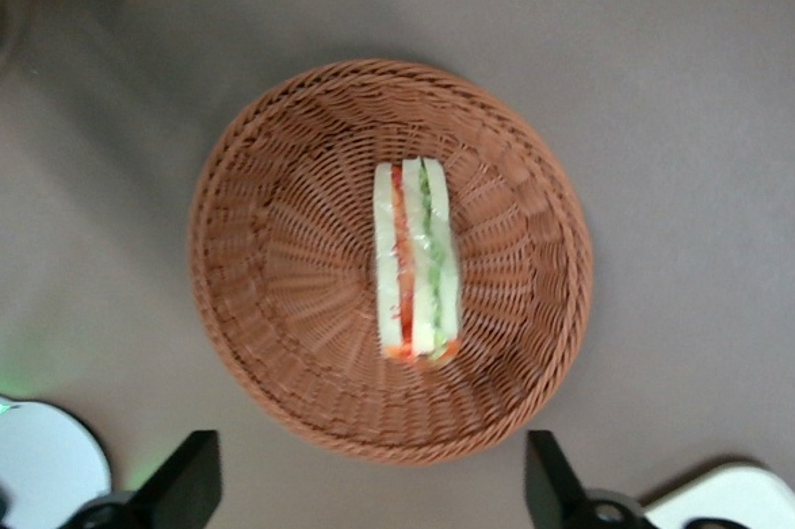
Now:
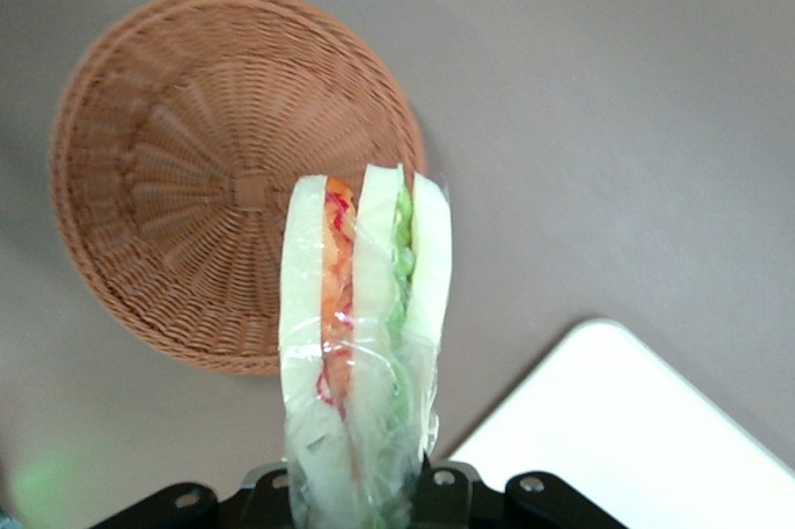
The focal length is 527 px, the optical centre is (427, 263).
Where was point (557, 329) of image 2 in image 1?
[697, 462]
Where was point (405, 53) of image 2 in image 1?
[581, 141]
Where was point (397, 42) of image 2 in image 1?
[573, 128]
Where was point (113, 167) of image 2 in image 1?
[248, 223]
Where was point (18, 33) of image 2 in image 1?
[168, 70]
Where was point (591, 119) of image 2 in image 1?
[794, 247]
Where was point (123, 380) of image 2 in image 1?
[234, 418]
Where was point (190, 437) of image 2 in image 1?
[290, 482]
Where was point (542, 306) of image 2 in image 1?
[685, 435]
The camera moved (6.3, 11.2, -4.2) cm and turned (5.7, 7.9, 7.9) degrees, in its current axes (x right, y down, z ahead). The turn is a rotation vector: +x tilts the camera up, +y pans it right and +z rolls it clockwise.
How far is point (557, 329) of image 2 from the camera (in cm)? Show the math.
Match in image 1: (697, 462)
Lens distortion: small
With the camera's turn undone = (697, 462) rotated by (-5.7, -7.9, -7.9) degrees = (646, 476)
Shift in y = 476 - 329 = 147 px
Pixels from centre = 476 - 263 = 213 px
Depth = (focal length * move down - pixels from centre * move ahead) / shift = (527 * 11.2 - 213 * (-4.2)) / 147 = (5902.4 - (-894.6)) / 147 = 6797 / 147 = 46.2 cm
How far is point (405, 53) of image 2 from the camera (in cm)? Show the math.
Match in image 1: (581, 141)
Lens distortion: small
With the camera's turn undone = (581, 141) rotated by (-5.7, -7.9, -7.9) degrees = (489, 184)
Shift in y = 184 - 53 = 131 px
Pixels from centre = 184 - 263 = -79 px
Depth = (focal length * move down - pixels from centre * move ahead) / shift = (527 * 11.2 - (-79) * (-4.2)) / 131 = (5902.4 - 331.8) / 131 = 5570.6 / 131 = 42.5 cm
